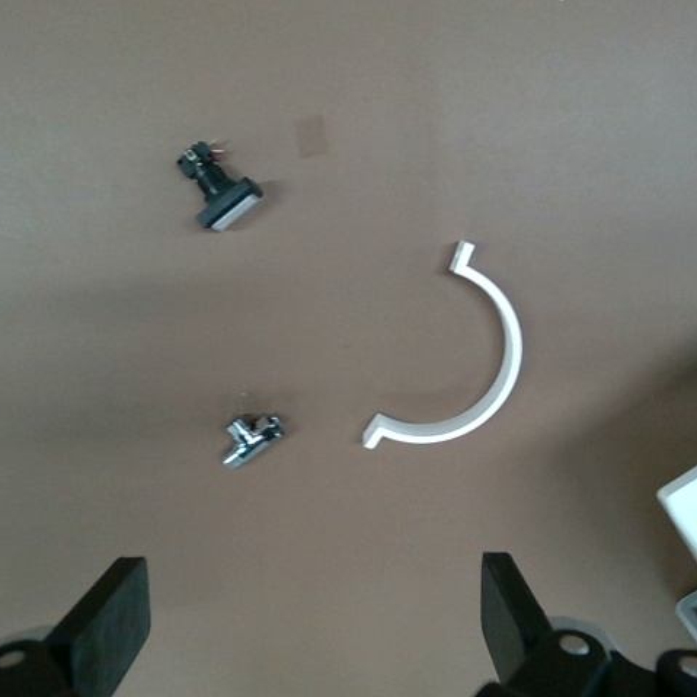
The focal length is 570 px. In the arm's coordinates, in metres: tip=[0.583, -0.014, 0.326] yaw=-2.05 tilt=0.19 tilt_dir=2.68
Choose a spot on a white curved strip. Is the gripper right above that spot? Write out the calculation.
White curved strip: at (422, 434)
Spot straight below the gripper: (339, 321)
Gap right in the image ≈ 0.071 m
Gap up in the image ≈ -0.102 m
Image right, in the arm's axes = (cos(yaw), sin(yaw)) = (cos(-2.05), sin(-2.05)) = (-0.461, -0.887)
Image up, in the arm's axes = (-sin(yaw), cos(yaw)) = (0.887, -0.461)
Move = gap right · image right + gap up · image up = 0.071 · (-0.461, -0.887) + (-0.102) · (0.887, -0.461) = (-0.123, -0.016) m
Target = tip + move = (0.583, -0.014) + (-0.123, -0.016) = (0.460, -0.030) m
Distance to move = √((-0.123)² + (-0.016)²) = 0.124 m
Lined up (within 0.02 m)? 0.124 ≥ 0.02, so no
